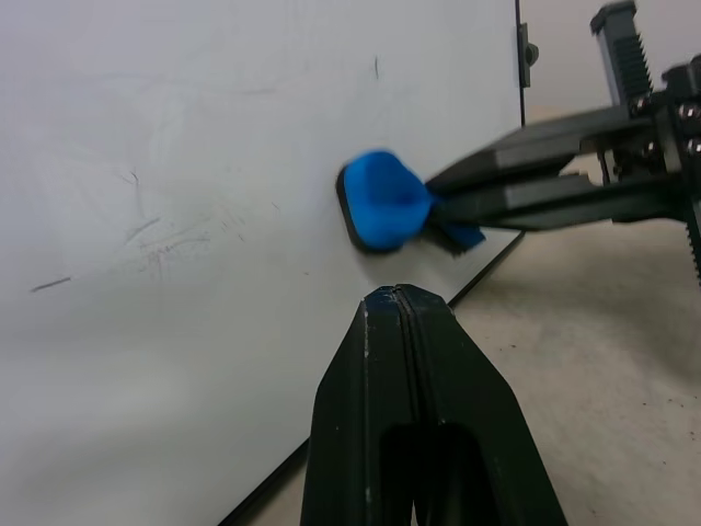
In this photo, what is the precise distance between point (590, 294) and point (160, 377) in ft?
0.670

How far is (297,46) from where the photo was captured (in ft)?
0.414

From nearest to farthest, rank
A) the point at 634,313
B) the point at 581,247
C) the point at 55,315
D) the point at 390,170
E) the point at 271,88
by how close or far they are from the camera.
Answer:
the point at 55,315 → the point at 271,88 → the point at 390,170 → the point at 634,313 → the point at 581,247

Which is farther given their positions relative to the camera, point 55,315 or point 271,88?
point 271,88

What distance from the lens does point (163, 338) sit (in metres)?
0.105

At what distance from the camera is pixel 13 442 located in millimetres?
84

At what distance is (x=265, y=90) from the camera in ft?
0.393

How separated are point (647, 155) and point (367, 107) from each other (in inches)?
3.71

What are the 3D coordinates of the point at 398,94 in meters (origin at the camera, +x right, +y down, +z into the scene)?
(0.018, -0.063, 0.159)

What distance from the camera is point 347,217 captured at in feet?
0.479

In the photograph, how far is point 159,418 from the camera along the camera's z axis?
10.4 cm

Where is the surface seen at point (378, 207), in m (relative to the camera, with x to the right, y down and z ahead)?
(0.009, -0.018, 0.140)

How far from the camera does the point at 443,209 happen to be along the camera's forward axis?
15.7 centimetres

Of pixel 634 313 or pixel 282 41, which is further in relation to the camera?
pixel 634 313

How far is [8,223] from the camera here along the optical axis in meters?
0.082

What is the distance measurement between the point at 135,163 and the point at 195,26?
0.123 feet

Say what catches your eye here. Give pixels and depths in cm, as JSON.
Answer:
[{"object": "eraser", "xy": [383, 197], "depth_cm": 14.1}]

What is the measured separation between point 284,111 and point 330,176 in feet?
0.083
